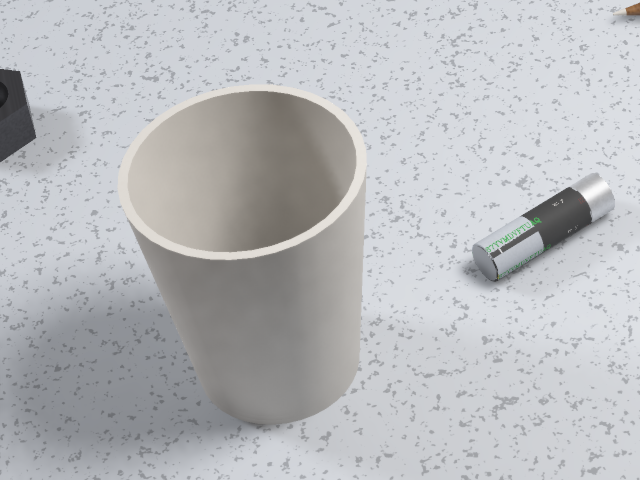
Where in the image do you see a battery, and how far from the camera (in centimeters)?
(543, 227), 75.9 centimeters

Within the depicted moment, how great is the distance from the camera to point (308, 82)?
0.842m

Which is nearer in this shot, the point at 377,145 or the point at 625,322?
the point at 625,322

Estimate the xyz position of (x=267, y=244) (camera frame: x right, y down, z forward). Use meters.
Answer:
(-0.017, 0.001, 0.747)

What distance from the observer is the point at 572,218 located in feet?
2.504

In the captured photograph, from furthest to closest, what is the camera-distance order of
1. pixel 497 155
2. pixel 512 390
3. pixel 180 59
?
pixel 180 59 > pixel 497 155 > pixel 512 390

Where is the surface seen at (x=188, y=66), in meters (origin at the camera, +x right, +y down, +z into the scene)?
(-0.049, -0.064, 0.856)

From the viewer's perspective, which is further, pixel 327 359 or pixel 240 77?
pixel 240 77

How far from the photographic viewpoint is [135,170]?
697 mm

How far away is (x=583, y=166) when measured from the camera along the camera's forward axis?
0.795 metres

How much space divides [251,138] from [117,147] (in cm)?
11.9

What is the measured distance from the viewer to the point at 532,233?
0.758 metres

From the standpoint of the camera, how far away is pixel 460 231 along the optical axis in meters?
0.780

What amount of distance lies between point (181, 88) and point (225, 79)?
1.6cm

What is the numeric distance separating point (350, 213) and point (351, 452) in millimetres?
86

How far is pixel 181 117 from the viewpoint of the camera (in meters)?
0.710

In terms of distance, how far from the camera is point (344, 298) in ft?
2.296

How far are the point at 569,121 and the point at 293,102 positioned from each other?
14.0cm
